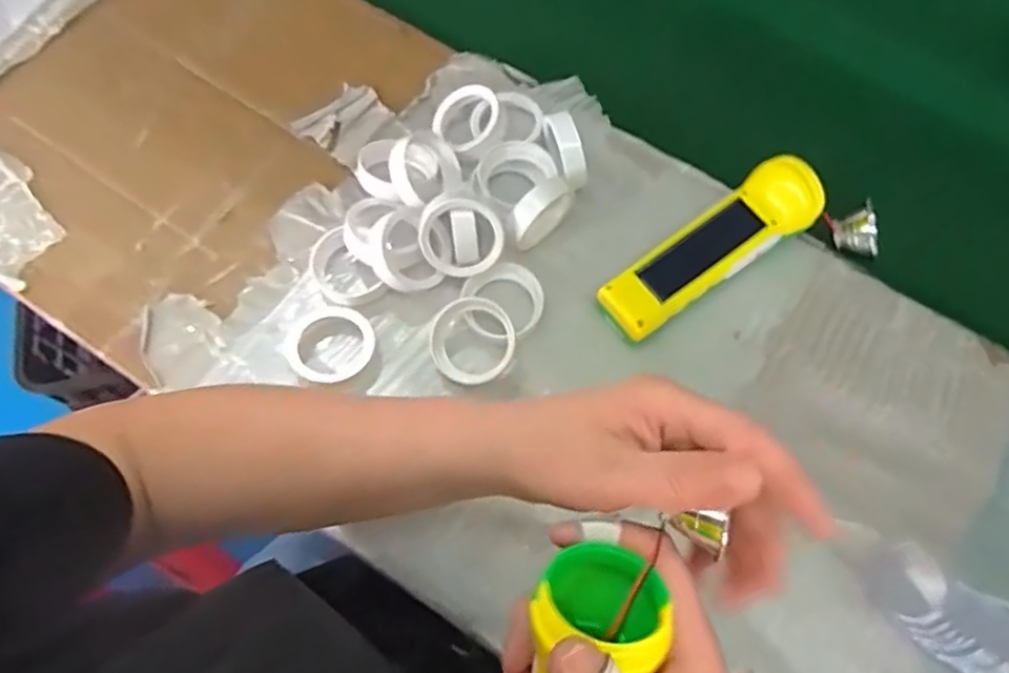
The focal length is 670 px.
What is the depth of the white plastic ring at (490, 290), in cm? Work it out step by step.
Endpoints: (470, 277), (534, 327)
True size: about 5.3 cm
Size in pixels = sqrt((534 - 470)^2 + (327 - 277)^2) = 81 px
Distance = focal length * true size / size in pixels = 670 * 5.3 / 81 = 43.8 cm
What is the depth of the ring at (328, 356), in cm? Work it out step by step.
Endpoints: (284, 345), (376, 345)
True size: about 5.8 cm
Size in pixels = 376 - 284 = 92 px
Distance = focal length * true size / size in pixels = 670 * 5.8 / 92 = 42.2 cm
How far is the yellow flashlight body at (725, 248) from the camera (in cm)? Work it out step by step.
Endpoints: (617, 326), (816, 173)
True size: about 16.6 cm
Size in pixels = sqrt((816 - 617)^2 + (326 - 173)^2) = 251 px
Distance = focal length * true size / size in pixels = 670 * 16.6 / 251 = 44.3 cm
